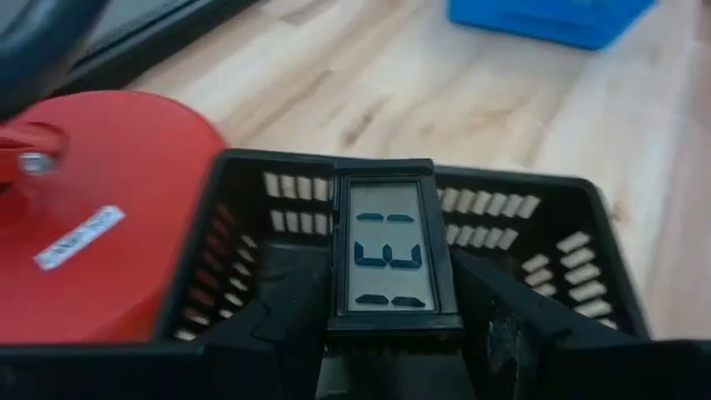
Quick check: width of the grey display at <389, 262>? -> The grey display at <389, 262>: about 2.2 centimetres.
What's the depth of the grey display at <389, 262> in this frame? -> Estimated at 9.8 centimetres.
